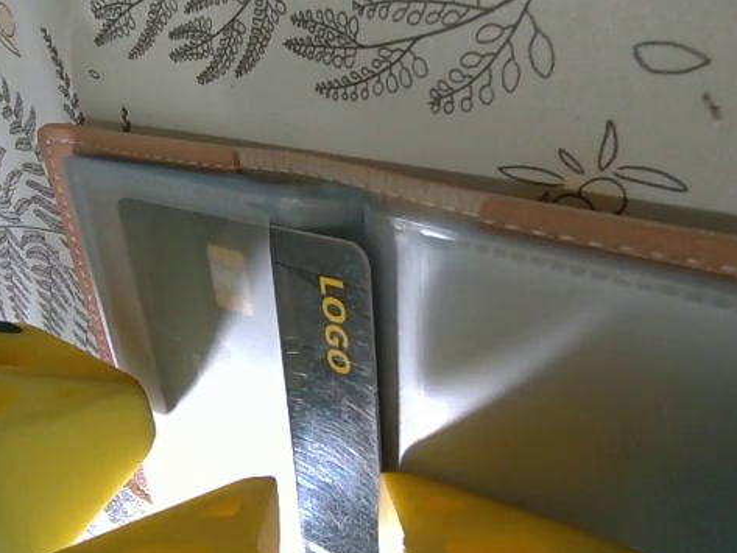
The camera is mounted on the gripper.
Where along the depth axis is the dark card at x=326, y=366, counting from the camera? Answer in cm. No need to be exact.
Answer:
10cm
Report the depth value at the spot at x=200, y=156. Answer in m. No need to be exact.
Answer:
0.10m
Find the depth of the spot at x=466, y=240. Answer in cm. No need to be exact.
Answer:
8cm
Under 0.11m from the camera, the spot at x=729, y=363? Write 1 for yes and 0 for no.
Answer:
1
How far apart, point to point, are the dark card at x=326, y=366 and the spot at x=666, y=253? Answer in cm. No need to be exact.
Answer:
6cm
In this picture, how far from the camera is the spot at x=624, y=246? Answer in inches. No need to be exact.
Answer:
3in
